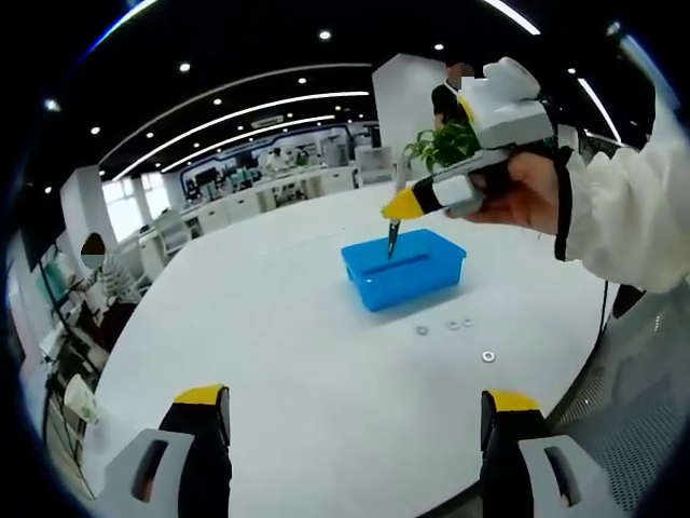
Compare pixel (330, 173) with pixel (320, 132): which one is closer to the camera?
Answer: pixel (330, 173)
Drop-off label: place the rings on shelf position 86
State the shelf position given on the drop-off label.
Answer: Position 86
The container at pixel (404, 271) or pixel (276, 192): which one is farther away from the camera?
Answer: pixel (276, 192)
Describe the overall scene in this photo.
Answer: A hand holding a yellow-tipped gripper device reaches over a large white table with a blue plastic bin and several small metal rings on it. Behind the table is an open office or lab with desks, chairs and a few people. The ceiling is dark with bright strip lights and small spotlights.
I'm trying to figure out if pixel (315, 430) or pixel (279, 277) is closer to the camera. Which?
Answer: pixel (315, 430)
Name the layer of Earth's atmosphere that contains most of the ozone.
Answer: The stratosphere
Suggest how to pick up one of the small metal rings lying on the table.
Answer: Pinch it gently by its edges.
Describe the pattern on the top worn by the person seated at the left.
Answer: The top has light and dark stripes.
Estimate the camera's range to pixel (422, 92). Answer in centimetres.
Answer: 212 cm
